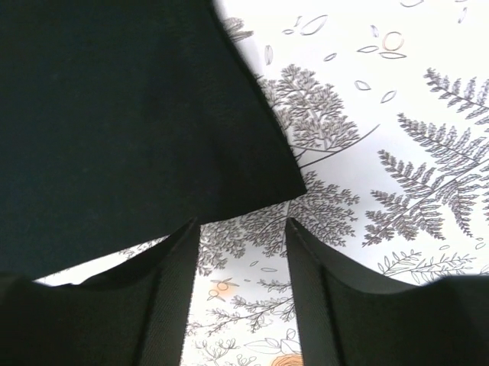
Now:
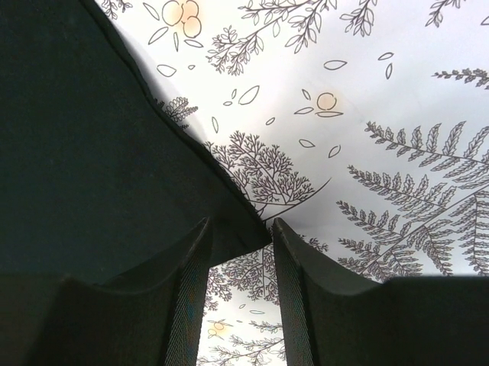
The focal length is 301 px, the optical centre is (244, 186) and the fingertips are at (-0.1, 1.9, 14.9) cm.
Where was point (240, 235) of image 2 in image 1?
[275, 183]
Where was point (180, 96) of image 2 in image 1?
[236, 16]
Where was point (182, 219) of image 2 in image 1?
[210, 161]
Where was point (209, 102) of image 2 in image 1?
[268, 28]
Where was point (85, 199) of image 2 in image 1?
[93, 129]
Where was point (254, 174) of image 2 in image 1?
[299, 115]
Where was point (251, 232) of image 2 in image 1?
[286, 180]
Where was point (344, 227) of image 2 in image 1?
[380, 178]
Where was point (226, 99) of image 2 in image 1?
[287, 26]
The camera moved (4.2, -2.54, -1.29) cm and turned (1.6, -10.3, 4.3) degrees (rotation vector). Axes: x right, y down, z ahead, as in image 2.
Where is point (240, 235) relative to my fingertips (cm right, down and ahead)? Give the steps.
Match in image 1: (275, 183)
Lens distortion: small
Without the rotation = (275, 183) rotated by (-1.6, 10.3, -4.3) degrees = (331, 187)
Disparity in x = 331 - 240 = 91 px
Pixels from centre = 331 - 244 = 87 px
Depth = (focal length * move right - pixels from centre * move ahead) / disparity = (301 * 4.2 - 87 * (-1.29)) / 91 = (1264.2 - (-112.23)) / 91 = 1376.43 / 91 = 15.1 cm
Right of the camera = (x - centre x) * depth / focal length = (240 - 244) * 15.1 / 301 = -0.2 cm
Down from the camera = (y - centre y) * depth / focal length = (235 - 186) * 15.1 / 301 = 2.5 cm
Offset = (right, down, depth) - fingertips = (-0.2, 2.5, 15.1) - (-0.1, 1.9, 14.9) = (-0.1, 0.6, 0.2) cm
If I closed now, would that point be between the fingertips? yes
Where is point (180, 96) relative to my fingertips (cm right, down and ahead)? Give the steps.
Match in image 1: (236, 16)
Lens distortion: small
Without the rotation = (236, 16) rotated by (-1.6, 10.3, -4.3) degrees = (278, 25)
Disparity in x = 278 - 180 = 98 px
Pixels from centre = 278 - 244 = 34 px
Depth = (focal length * move right - pixels from centre * move ahead) / disparity = (301 * 4.2 - 34 * (-1.29)) / 98 = (1264.2 - (-43.86)) / 98 = 1308.06 / 98 = 13.3 cm
Right of the camera = (x - centre x) * depth / focal length = (180 - 244) * 13.3 / 301 = -2.8 cm
Down from the camera = (y - centre y) * depth / focal length = (96 - 186) * 13.3 / 301 = -4.0 cm
Offset = (right, down, depth) - fingertips = (-2.8, -4.0, 13.3) - (-0.1, 1.9, 14.9) = (-2.7, -5.9, -1.6) cm
If I closed now, would that point be between the fingertips? no
